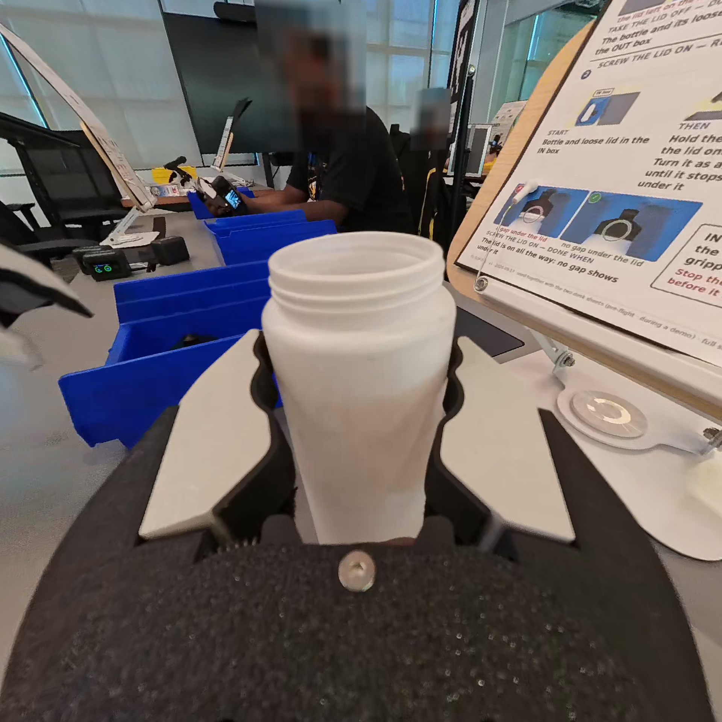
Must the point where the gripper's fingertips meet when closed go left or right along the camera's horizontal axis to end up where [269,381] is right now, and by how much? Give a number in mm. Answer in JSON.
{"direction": "left", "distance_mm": 31}

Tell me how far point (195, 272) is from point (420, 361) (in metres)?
0.412

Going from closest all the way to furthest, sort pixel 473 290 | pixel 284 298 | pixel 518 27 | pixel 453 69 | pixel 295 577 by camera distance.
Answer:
pixel 295 577
pixel 284 298
pixel 473 290
pixel 453 69
pixel 518 27

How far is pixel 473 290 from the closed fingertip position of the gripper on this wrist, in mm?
182

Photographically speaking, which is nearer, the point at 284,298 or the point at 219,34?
the point at 284,298

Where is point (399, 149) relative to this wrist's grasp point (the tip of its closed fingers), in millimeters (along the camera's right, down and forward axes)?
(164, -888, 1144)

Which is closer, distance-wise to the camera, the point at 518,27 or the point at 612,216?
the point at 612,216

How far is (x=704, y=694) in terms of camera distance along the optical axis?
0.041 metres

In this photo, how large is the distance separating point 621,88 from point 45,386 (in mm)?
639

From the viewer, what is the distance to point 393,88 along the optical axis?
4.581m

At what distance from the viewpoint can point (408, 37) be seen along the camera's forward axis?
4.347 m

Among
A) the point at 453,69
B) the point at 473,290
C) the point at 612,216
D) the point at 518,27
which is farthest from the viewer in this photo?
the point at 518,27

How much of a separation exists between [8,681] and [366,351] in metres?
0.082

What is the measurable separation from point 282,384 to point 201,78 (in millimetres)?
3931

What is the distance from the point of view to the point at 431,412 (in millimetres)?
114

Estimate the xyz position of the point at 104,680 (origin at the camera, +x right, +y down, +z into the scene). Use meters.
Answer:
(-0.032, 0.041, 0.038)

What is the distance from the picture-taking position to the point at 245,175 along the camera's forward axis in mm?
4463

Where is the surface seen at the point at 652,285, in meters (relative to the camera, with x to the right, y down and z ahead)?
(0.176, -0.046, 0.183)

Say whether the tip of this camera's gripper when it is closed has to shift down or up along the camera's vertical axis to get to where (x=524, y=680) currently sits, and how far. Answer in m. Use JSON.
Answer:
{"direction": "down", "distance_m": 0.052}

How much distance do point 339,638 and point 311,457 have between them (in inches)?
3.26

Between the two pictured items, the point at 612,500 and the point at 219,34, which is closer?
the point at 612,500

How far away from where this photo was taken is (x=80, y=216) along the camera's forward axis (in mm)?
1193

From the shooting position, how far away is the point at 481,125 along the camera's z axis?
2.038 m

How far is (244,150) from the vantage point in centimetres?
315.3

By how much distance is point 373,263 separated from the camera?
0.120m

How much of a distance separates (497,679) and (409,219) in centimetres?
138.7

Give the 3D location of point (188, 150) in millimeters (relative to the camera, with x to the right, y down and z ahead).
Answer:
(-2324, -2836, 4083)
